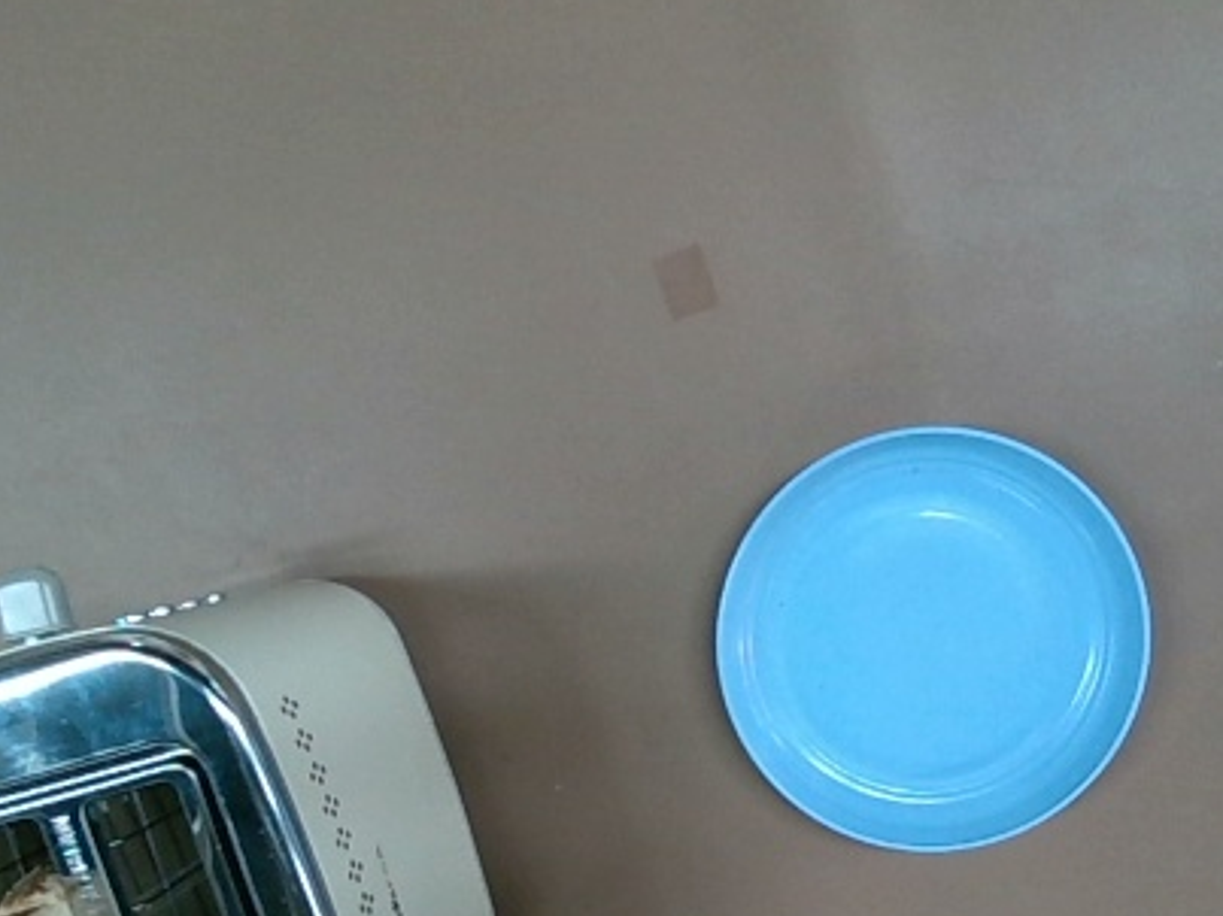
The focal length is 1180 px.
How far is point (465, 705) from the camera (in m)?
0.581
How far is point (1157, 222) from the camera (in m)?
0.535
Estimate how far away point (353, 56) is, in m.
0.540
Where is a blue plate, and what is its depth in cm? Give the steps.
Location: (939, 608)
Edges: (717, 639), (1148, 639)
Apparent span = 1148 - 717 = 431 px
Actual span ≈ 20.0 cm
Depth = focal length · actual span / apparent span = 1180 · 20.0 / 431 = 54.8 cm
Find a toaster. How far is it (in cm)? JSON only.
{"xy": [223, 759], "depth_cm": 40.0}
